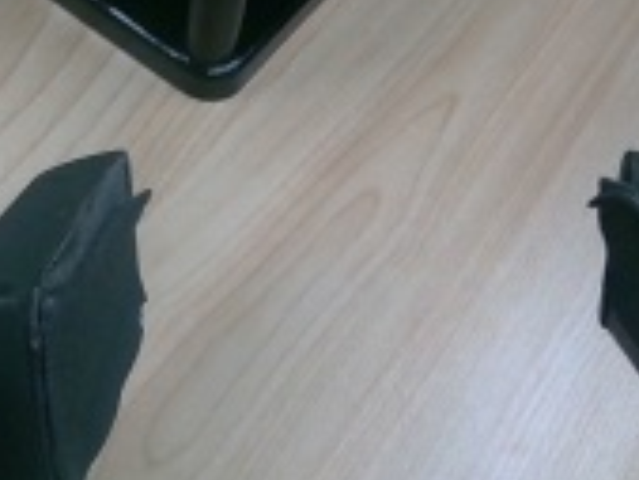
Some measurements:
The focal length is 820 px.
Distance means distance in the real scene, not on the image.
Going straight from point (451, 402) to point (444, 141) covers 3.4 in.
Between point (451, 402) and point (32, 444), the greater distance from the camera belongs to point (451, 402).
The distance separating point (603, 58) and point (516, 88) is roughly 1.6 in.
Comparing how far point (107, 202) and point (603, 58) are from the camera, the farther is point (603, 58).
From the viewpoint of this photo, point (516, 88) is 11.1 in away.
Point (444, 141) has a depth from the camera of 10.5 in.
The photo places point (62, 85) at a depth of 9.6 in.
